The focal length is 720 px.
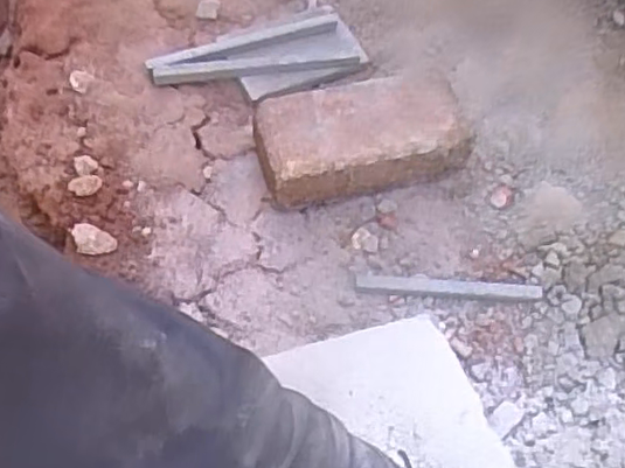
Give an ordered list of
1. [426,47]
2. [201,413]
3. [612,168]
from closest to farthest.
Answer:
1. [201,413]
2. [612,168]
3. [426,47]

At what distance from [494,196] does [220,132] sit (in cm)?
30.0

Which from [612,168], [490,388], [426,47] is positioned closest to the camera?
[490,388]

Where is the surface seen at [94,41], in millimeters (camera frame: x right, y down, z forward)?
(-247, -216, 831)

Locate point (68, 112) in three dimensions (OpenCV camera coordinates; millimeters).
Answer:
(-264, -130, 788)

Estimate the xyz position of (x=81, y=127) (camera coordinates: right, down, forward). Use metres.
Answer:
(-0.249, -0.113, 0.782)

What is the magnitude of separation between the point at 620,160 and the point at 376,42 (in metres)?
0.306

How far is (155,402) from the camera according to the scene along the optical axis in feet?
0.667

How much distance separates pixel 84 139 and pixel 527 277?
1.578 ft

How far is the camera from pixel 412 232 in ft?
2.452

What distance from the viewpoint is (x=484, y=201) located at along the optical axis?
2.524 feet

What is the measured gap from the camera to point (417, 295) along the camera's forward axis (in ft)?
2.328

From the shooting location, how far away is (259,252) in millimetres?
729

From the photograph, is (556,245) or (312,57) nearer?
(556,245)

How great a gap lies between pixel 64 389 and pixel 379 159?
55.8 cm

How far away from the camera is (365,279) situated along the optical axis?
718 millimetres

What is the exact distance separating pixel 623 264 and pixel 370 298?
0.826 feet

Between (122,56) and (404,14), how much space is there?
13.39 inches

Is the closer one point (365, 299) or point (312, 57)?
point (365, 299)

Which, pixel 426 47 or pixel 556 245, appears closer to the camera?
pixel 556 245

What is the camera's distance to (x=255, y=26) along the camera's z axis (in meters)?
0.857

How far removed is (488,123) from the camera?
32.37 inches

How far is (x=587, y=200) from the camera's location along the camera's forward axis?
768 millimetres
